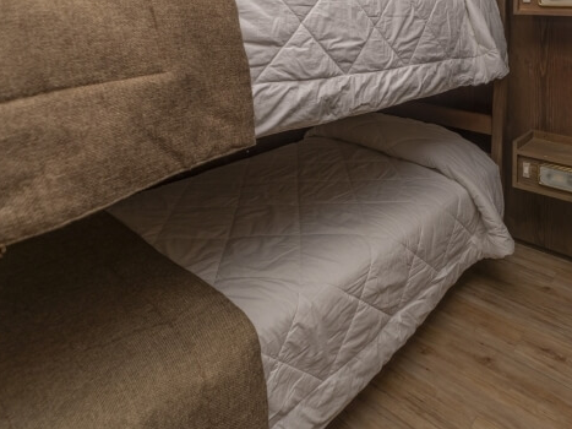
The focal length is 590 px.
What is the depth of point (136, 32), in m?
1.238
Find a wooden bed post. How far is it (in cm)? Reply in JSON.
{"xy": [502, 83], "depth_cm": 287.3}
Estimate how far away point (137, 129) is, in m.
1.235
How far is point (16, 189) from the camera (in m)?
1.101
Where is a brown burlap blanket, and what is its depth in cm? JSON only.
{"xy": [71, 80], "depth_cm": 116.4}
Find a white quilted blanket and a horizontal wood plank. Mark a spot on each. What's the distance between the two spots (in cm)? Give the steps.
White quilted blanket: pixel (361, 39), depth ≈ 182.7 cm
Horizontal wood plank: pixel (446, 117), depth ≈ 307.7 cm
Gap across the image ≈ 46.1 cm
Depth gap = 307.7 - 182.7 = 125.0 cm
Distance = √(gap across the image² + depth gap²) = √(46.1² + 125.0²) = 133.2 cm
